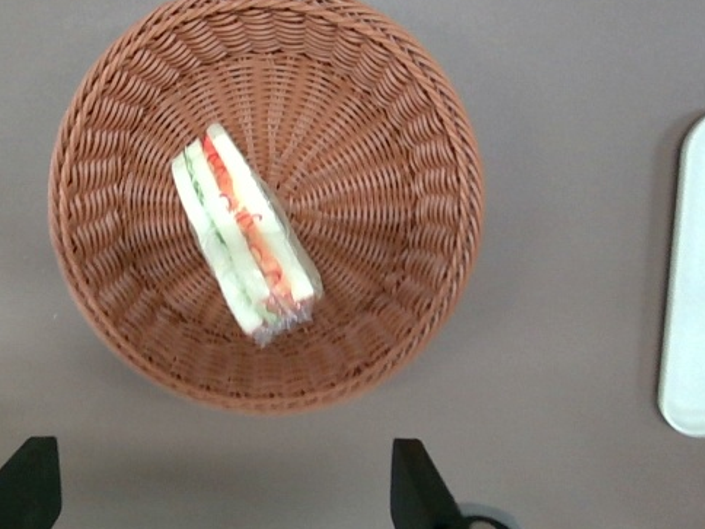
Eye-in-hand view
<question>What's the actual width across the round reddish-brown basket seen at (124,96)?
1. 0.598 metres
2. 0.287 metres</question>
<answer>2. 0.287 metres</answer>
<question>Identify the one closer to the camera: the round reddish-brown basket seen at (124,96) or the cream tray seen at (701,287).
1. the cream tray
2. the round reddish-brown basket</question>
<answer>2. the round reddish-brown basket</answer>
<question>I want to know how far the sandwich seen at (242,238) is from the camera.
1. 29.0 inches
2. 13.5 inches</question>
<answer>2. 13.5 inches</answer>
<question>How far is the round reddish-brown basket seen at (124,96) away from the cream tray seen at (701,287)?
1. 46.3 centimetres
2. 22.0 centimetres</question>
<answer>1. 46.3 centimetres</answer>
